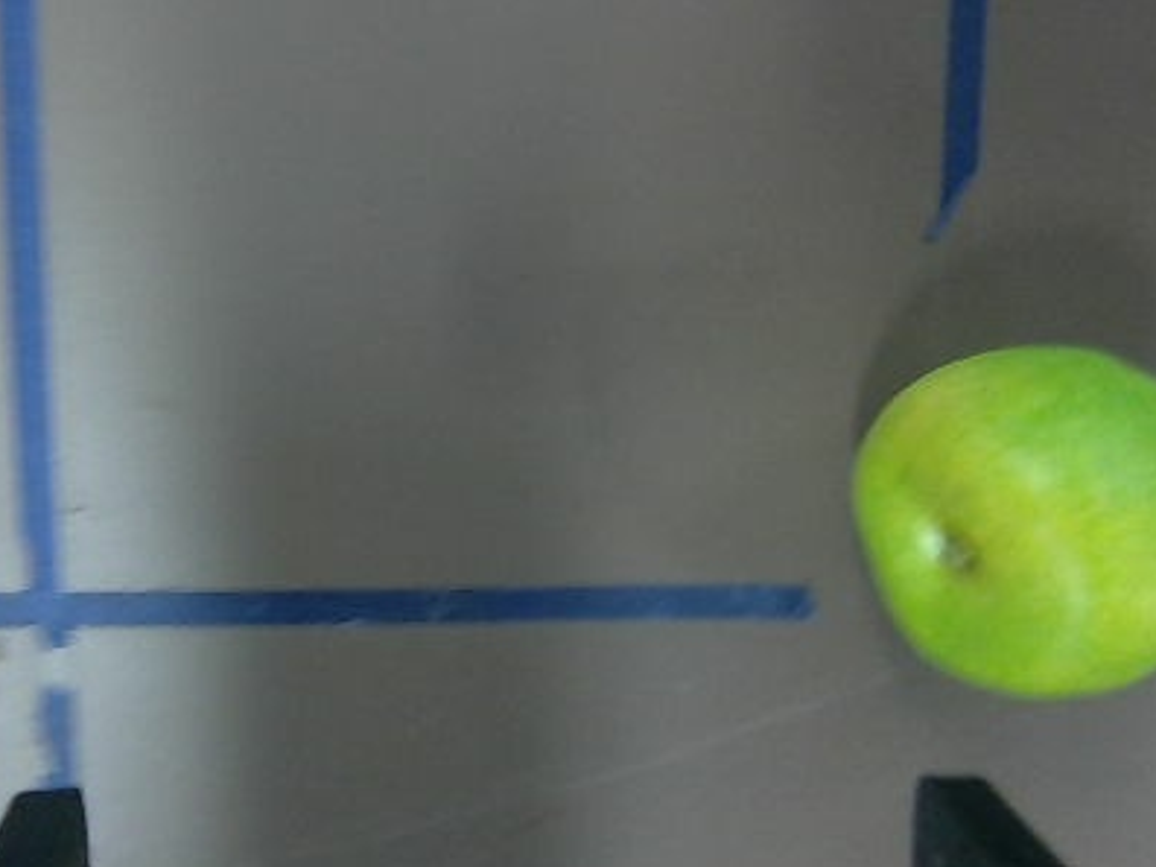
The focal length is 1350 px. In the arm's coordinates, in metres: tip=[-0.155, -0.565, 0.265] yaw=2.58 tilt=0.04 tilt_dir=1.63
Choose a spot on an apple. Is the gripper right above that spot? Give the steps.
Apple: pixel (1043, 503)
Going straight down, the gripper lands at: (413, 423)
Gap right in the image ≈ 0.142 m
Gap up in the image ≈ -0.006 m
Image right, in the arm's axes = (cos(yaw), sin(yaw)) = (cos(2.58), sin(2.58)) = (-0.846, 0.533)
Image up, in the arm's axes = (-sin(yaw), cos(yaw)) = (-0.533, -0.846)
Move = gap right × image right + gap up × image up = 0.142 × (-0.846, 0.533) + (-0.006) × (-0.533, -0.846) = (-0.117, 0.081) m
Target = tip + move = (-0.155, -0.565) + (-0.117, 0.081) = (-0.272, -0.484) m
Length of the move = √((-0.117)² + 0.081²) = 0.142 m
Lined up (within 0.02 m)? 0.142 ≥ 0.02, so no
